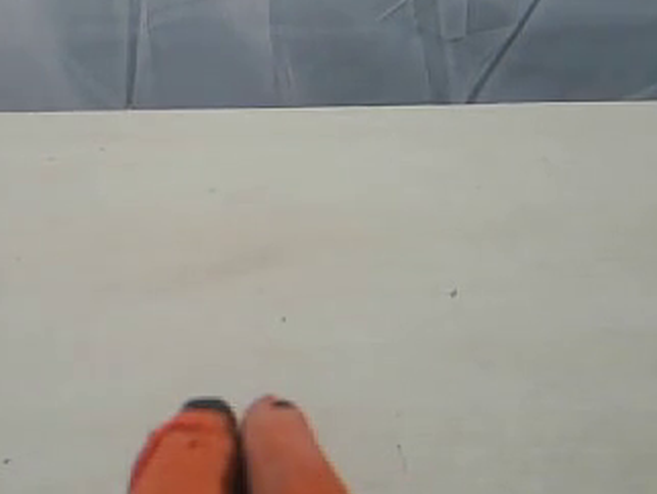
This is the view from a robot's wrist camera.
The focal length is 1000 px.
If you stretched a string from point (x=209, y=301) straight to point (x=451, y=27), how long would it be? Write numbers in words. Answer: Four hundred twenty-one millimetres
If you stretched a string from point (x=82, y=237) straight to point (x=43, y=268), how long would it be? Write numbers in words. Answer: Thirty-four millimetres
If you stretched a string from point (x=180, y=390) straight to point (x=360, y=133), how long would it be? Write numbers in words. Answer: Two hundred seventy-eight millimetres
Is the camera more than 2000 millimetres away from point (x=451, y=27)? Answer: Nope
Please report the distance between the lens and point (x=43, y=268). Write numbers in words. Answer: Five hundred ten millimetres
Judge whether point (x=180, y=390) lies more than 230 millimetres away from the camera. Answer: Yep
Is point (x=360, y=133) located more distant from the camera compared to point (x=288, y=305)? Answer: Yep
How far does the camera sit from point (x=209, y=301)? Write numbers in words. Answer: Four hundred eighty-seven millimetres
